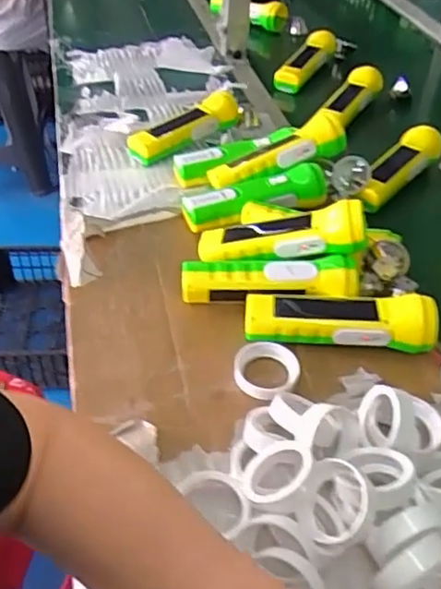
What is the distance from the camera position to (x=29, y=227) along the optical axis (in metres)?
1.613

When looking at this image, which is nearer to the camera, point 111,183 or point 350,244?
point 350,244

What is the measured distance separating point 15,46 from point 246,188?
0.905 m

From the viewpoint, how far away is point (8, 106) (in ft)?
4.298

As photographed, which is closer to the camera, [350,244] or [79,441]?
[79,441]

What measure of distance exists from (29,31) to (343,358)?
100.9 centimetres

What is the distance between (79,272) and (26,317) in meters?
0.950

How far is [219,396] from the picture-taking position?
1.593ft

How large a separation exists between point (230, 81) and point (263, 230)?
30.2 centimetres

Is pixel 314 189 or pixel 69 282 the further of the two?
pixel 314 189

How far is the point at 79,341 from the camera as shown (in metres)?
0.513

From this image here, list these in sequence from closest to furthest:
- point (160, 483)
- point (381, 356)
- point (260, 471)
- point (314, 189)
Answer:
point (160, 483) → point (260, 471) → point (381, 356) → point (314, 189)

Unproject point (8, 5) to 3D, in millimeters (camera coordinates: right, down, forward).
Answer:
(-407, -555, 1088)

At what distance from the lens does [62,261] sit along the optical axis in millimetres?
560

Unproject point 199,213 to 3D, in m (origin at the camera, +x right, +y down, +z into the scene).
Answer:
(-0.023, -0.086, 0.613)

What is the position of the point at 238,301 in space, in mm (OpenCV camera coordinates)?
(17, 7, 554)

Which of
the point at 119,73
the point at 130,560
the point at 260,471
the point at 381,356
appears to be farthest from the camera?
the point at 119,73

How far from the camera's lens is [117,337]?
0.523 meters

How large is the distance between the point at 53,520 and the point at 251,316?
26.1 cm

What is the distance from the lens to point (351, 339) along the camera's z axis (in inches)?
20.18

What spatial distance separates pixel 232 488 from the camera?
41.7 centimetres

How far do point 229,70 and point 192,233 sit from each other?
339mm

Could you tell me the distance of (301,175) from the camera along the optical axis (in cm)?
63.4
